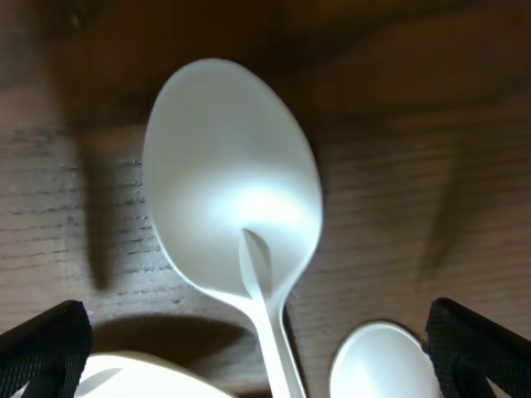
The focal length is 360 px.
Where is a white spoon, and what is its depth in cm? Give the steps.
Location: (233, 187)
Opposite edges: (154, 228), (320, 228)
Span in pixels = 320 - 154 = 166 px
Real span ≈ 4.1 cm
Depth = focal length · real span / span in pixels = 360 · 4.1 / 166 = 8.9 cm
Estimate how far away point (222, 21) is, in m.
0.069
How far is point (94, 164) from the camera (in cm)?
8.4
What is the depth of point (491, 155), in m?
0.084
